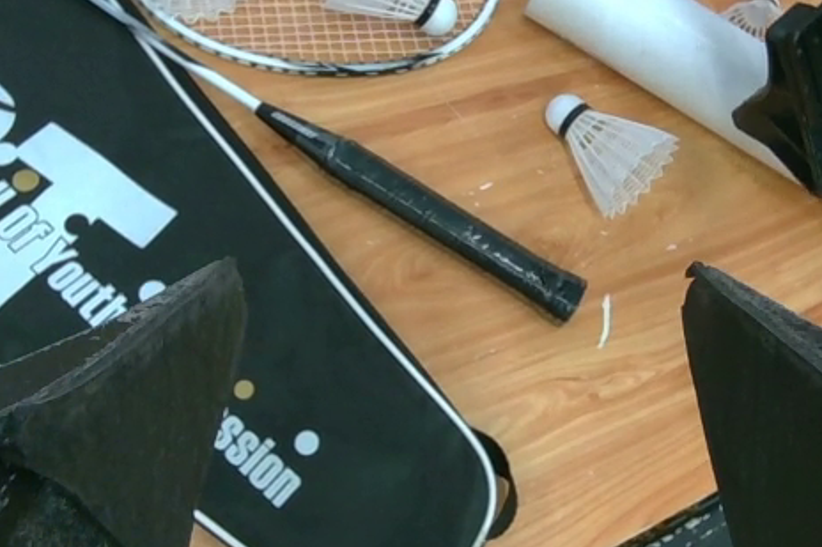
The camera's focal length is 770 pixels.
Starting a slow upward pan at the bottom of the picture, which would a viewer see before the other: the tube or the racket handle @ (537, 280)?
A. the racket handle
B. the tube
Answer:
A.
If a printer prints this photo starting from its top edge, which of the racket handle or the tube gets printed first?
A. the racket handle
B. the tube
Answer:
B.
Is the claim 'the racket handle is not on the left side of the photo' correct?
A. yes
B. no
Answer:
A.
To approach the tube from its side facing toward the gripper, should you come in from the right or left, in the camera's view?
A. left
B. right
Answer:
A.
After a horizontal flip of this photo, the tube would be on which side of the gripper: right or left?
A. left
B. right
Answer:
A.
